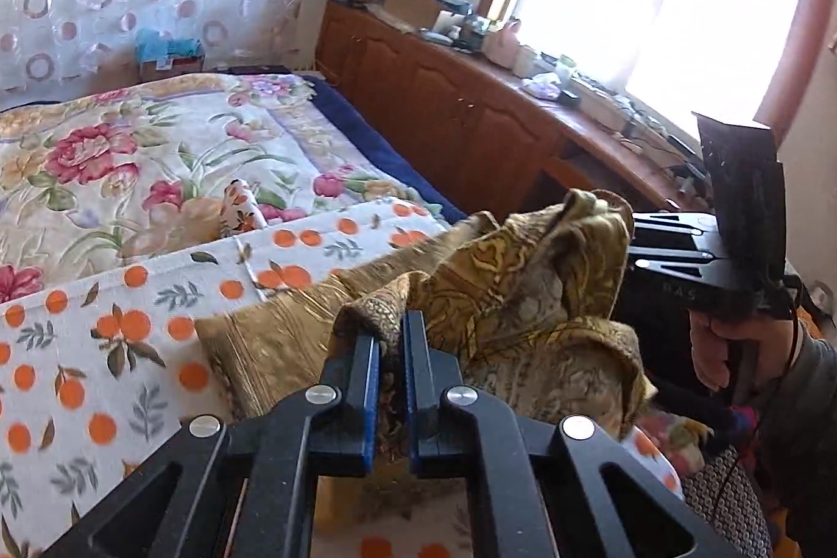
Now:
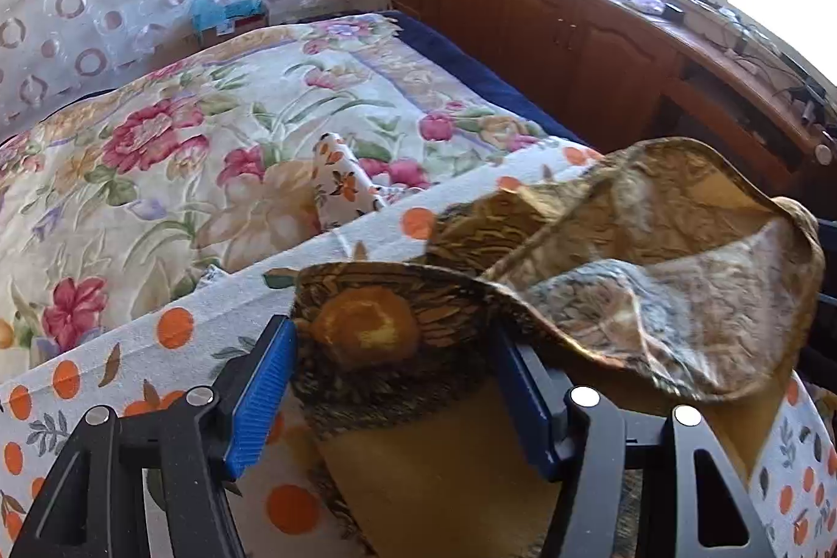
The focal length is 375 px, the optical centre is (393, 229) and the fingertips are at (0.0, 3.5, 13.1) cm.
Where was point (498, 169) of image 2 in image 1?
[341, 214]
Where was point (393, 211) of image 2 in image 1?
[270, 229]
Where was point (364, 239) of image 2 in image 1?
[250, 242]
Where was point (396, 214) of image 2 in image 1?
[272, 231]
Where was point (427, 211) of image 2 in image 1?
[291, 233]
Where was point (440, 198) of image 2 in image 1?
[301, 226]
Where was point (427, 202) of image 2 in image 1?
[292, 227]
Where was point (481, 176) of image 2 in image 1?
[328, 217]
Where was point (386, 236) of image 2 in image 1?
[263, 243]
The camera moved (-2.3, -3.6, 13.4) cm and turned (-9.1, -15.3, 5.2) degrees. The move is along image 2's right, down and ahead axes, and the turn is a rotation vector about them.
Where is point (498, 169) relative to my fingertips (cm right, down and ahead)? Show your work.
Match in image 1: (341, 214)
Lens distortion: too large to triangulate
Depth by eye ≈ 22.8 cm
Right of the camera ≈ 6.6 cm
Down from the camera ≈ -3.8 cm
From the fingertips = (right, down, depth) − fingertips = (6.6, -3.8, 22.8) − (0.0, 3.5, 13.1) = (6.6, -7.3, 9.7) cm
If I closed now, would that point be between the fingertips? no
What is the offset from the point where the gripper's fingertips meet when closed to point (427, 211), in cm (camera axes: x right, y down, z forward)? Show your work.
Match in image 1: (291, 233)
Lens distortion: too large to triangulate
Depth by eye ≈ 20.1 cm
Right of the camera = (x − centre x) × depth / focal length = (427 − 393) × 20.1 / 375 = 1.8 cm
Down from the camera = (y − centre y) × depth / focal length = (211 − 229) × 20.1 / 375 = -1.0 cm
From the fingertips = (right, down, depth) − fingertips = (1.8, -1.0, 20.1) − (0.0, 3.5, 13.1) = (1.8, -4.5, 7.0) cm
If I closed now, would that point be between the fingertips? no
